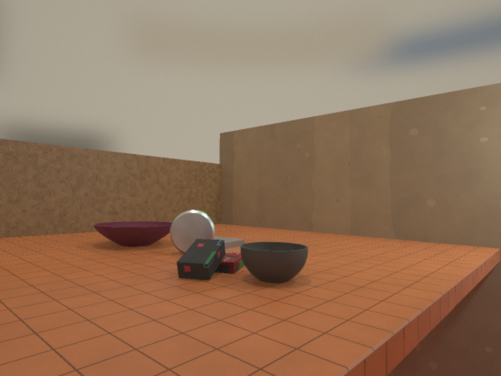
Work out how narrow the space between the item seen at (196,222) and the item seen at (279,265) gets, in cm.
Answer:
16.3
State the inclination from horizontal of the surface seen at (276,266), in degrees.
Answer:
69
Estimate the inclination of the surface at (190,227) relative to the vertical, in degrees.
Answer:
0
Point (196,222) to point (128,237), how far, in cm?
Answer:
16.6
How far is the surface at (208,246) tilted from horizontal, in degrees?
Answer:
19
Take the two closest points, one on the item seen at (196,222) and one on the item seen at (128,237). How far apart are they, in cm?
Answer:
5.8
